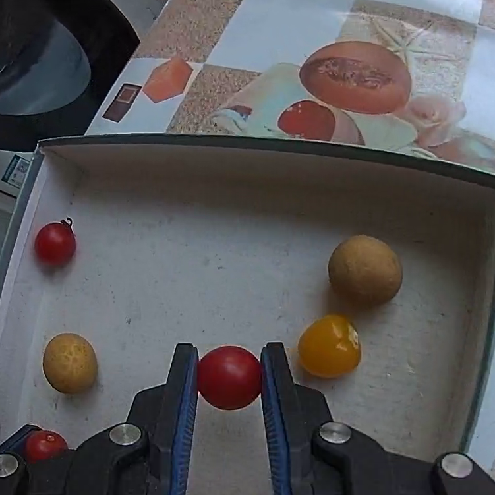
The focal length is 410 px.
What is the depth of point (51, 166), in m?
0.198
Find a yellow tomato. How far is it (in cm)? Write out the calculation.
Pixel: (329, 347)
Edges: (299, 357), (358, 337)
Span in the image = √((358 - 299)² + (357 - 337)²) = 62 px
Actual span ≈ 2.1 cm
Distance from the camera = focal length · actual span / span in the image = 410 · 2.1 / 62 = 13.9 cm
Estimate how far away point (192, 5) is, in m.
0.222
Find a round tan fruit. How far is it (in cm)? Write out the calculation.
Pixel: (362, 264)
Edges: (351, 300), (381, 241)
Span in the image = √((381 - 351)² + (300 - 241)²) = 66 px
Actual span ≈ 2.2 cm
Distance from the camera = focal length · actual span / span in the image = 410 · 2.2 / 66 = 13.7 cm
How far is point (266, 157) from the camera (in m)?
0.145
